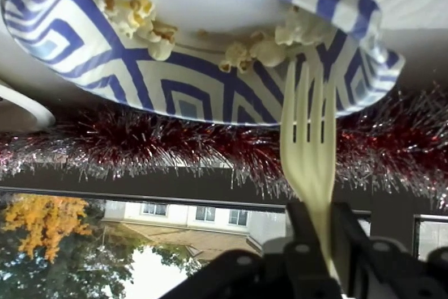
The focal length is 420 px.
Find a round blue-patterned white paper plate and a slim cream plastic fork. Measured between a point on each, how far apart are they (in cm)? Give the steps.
Round blue-patterned white paper plate: at (234, 2), depth ~ 17.6 cm
Slim cream plastic fork: at (307, 150), depth ~ 16.9 cm
Gap in the image plane ~ 7.0 cm
Depth gap = 17.6 - 16.9 = 0.7 cm
Distance = sqrt(gap in the image plane**2 + depth gap**2) = sqrt(7.0**2 + 0.7**2) = 7.0 cm
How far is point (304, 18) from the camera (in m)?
0.175
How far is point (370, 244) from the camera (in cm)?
12.7
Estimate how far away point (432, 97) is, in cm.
24.5
